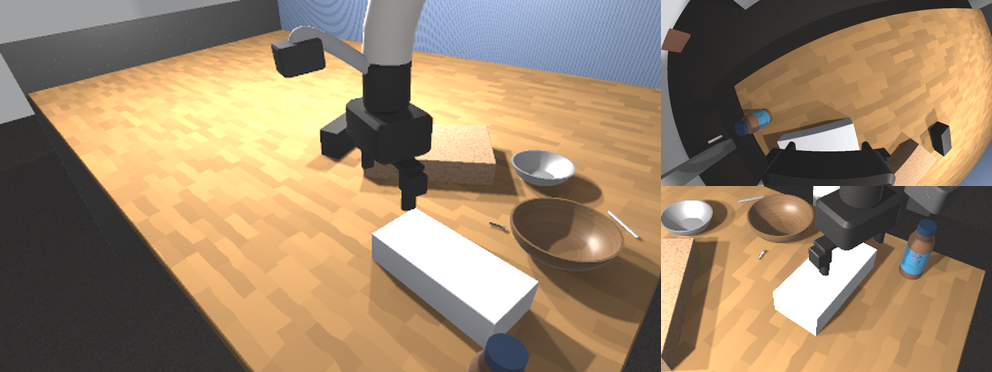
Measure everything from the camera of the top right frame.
Compare the box at (824, 138) with the spot at pixel (735, 37): which one is closer to the camera?
A. the spot at pixel (735, 37)
B. the box at (824, 138)

B

Need depth of the bottle at (754, 122) from the camera.
A. 1.02 meters
B. 2.16 meters
C. 0.48 meters
D. 0.23 meters

D

Tell me the distance between the block at (941, 138) and the bottle at (754, 122).
A. 0.52 meters
B. 0.34 meters

A

